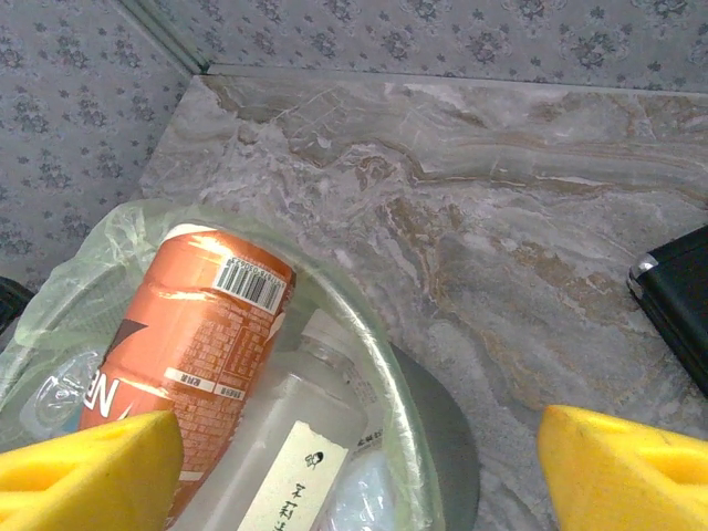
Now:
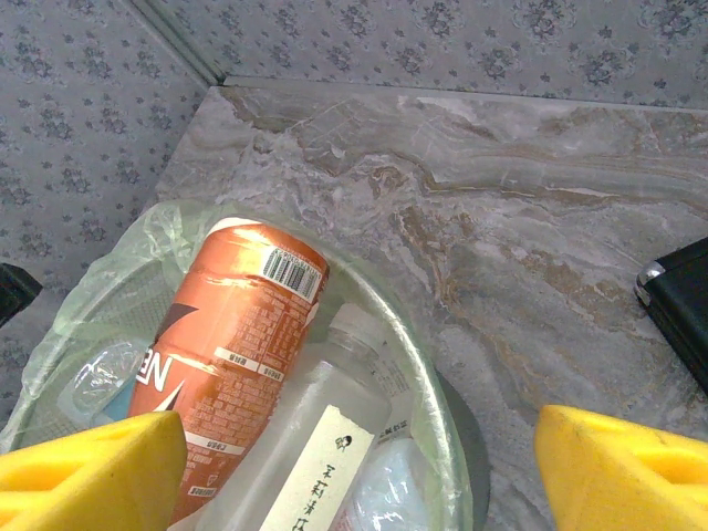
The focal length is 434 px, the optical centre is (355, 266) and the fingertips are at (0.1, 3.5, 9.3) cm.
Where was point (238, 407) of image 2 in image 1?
[192, 432]
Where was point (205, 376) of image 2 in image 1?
[154, 400]
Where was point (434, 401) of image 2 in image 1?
[404, 419]
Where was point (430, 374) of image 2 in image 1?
[401, 389]
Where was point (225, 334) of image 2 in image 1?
[176, 353]
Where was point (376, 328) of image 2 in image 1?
[348, 337]
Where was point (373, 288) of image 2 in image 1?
[342, 296]
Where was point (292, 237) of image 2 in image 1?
[251, 244]
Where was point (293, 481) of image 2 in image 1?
[259, 504]
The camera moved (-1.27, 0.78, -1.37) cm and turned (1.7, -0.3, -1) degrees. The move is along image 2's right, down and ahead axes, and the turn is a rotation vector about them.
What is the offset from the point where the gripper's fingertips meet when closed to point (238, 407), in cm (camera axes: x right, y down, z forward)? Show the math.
Same point in image 1: (192, 432)
Lens distortion: small
Corrected for the turn = (192, 432) rotated by (-1.7, 0.3, 1) degrees = (190, 444)
Parallax in x = 190 − 238 = -48 px
Pixels from centre = 190 − 355 = -165 px
Depth = (focal length × move right − pixels from centre × move ahead) / parallax = (434 × (-1.27) − (-165) × (-1.37)) / (-48) = (-551.18 − 226.05) / (-48) = -777.23 / (-48) = 16.2 cm
Right of the camera = (x − centre x) × depth / focal length = (238 − 355) × 16.2 / 434 = -4.4 cm
Down from the camera = (y − centre y) × depth / focal length = (407 − 266) × 16.2 / 434 = 5.3 cm
From the fingertips = (right, down, depth) − fingertips = (-4.4, 5.3, 16.2) − (0.1, 3.5, 9.3) = (-4.5, 1.8, 6.9) cm
Is that point where the fingertips would close? no
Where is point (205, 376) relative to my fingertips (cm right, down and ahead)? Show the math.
Same point in image 1: (154, 400)
Lens distortion: small
Corrected for the turn = (154, 400) rotated by (-1.7, 0.3, 1) degrees = (152, 410)
Parallax in x = 152 − 205 = -53 px
Pixels from centre = 152 − 355 = -203 px
Depth = (focal length × move right − pixels from centre × move ahead) / parallax = (434 × (-1.27) − (-203) × (-1.37)) / (-53) = (-551.18 − 278.11) / (-53) = -829.29 / (-53) = 15.6 cm
Right of the camera = (x − centre x) × depth / focal length = (205 − 355) × 15.6 / 434 = -5.4 cm
Down from the camera = (y − centre y) × depth / focal length = (376 − 266) × 15.6 / 434 = 4.0 cm
From the fingertips = (right, down, depth) − fingertips = (-5.4, 4.0, 15.6) − (0.1, 3.5, 9.3) = (-5.5, 0.5, 6.3) cm
Is that point where the fingertips would close? no
